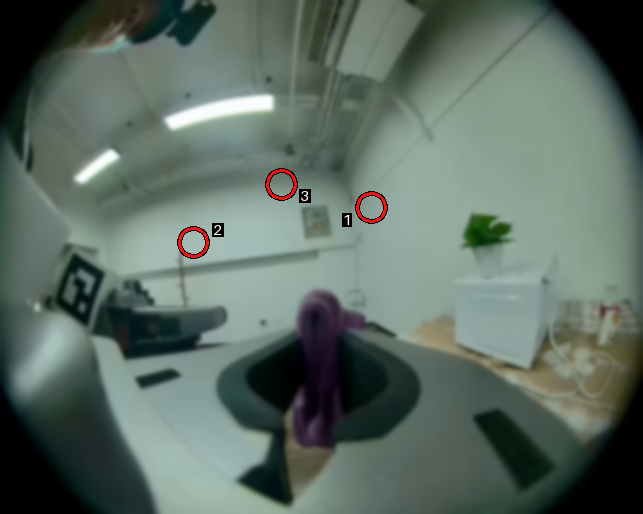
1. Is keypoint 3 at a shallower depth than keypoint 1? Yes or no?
No.
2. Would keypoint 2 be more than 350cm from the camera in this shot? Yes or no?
No.
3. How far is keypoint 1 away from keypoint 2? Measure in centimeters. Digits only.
295
